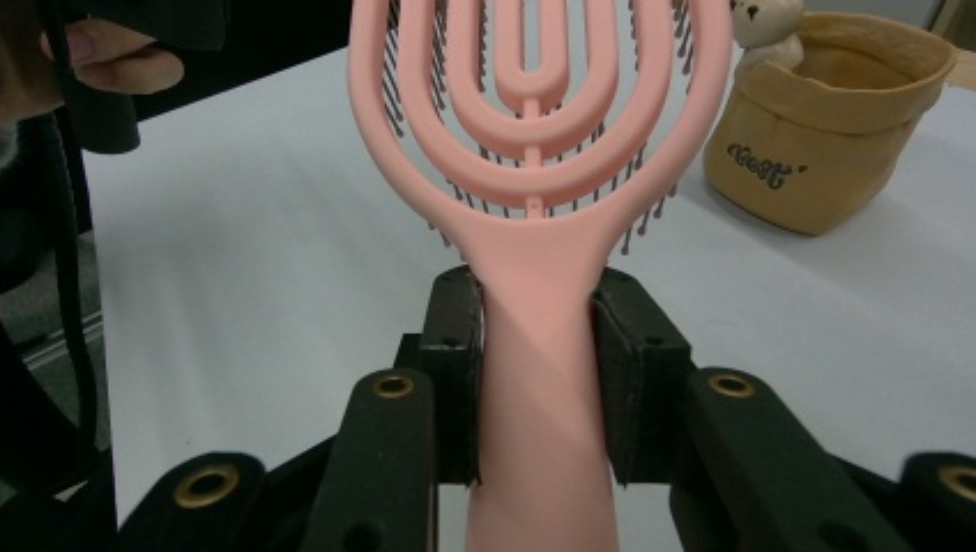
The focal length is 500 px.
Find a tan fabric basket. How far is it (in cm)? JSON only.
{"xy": [818, 120], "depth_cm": 20.5}
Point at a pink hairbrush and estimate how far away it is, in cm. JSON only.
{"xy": [537, 500], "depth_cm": 7.7}
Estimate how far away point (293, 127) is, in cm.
39.8
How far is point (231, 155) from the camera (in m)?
0.383
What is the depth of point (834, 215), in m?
0.234
